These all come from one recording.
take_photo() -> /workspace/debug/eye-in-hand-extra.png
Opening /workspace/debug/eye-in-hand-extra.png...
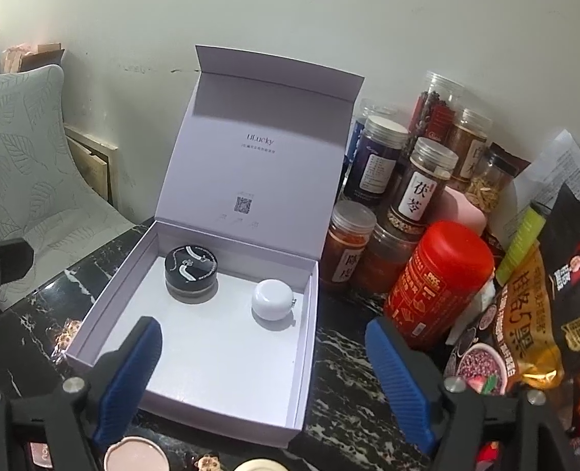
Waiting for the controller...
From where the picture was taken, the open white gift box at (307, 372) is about 27.6 cm away.
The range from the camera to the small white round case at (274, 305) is 35.4 cm.
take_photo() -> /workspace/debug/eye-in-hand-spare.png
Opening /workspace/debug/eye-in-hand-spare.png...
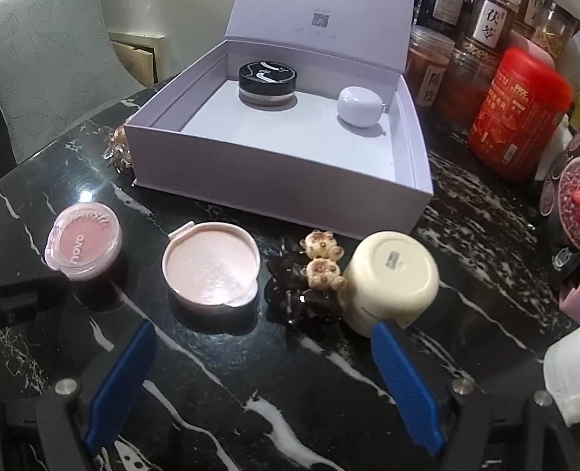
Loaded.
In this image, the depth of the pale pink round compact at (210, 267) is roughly 17.9 cm.
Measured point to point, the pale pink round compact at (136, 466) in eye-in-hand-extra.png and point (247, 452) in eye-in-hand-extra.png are 10.5 cm apart.
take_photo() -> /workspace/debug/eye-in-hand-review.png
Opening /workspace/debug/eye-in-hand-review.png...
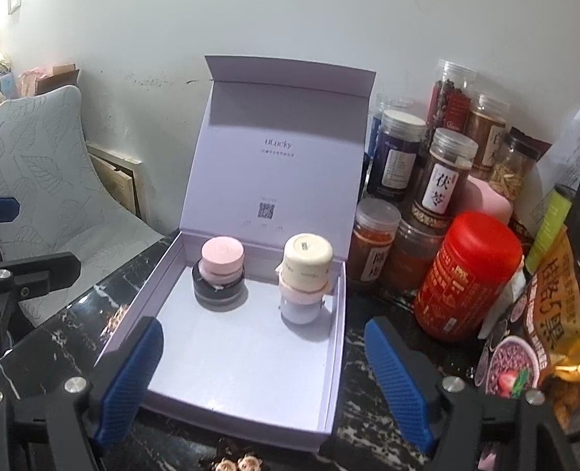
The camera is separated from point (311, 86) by 39.3 cm.
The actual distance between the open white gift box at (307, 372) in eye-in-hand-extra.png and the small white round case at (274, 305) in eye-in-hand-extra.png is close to 9.9 cm.
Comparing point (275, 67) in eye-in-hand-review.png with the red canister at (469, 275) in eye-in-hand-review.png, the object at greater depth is point (275, 67) in eye-in-hand-review.png.
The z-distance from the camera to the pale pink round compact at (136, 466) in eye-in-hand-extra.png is 18.9 cm.
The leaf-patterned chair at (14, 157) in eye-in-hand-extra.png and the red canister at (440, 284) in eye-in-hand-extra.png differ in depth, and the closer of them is the red canister.
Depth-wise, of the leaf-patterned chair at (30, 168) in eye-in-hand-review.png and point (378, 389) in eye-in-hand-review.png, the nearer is point (378, 389) in eye-in-hand-review.png.
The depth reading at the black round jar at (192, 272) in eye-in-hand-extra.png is 36.3 cm.
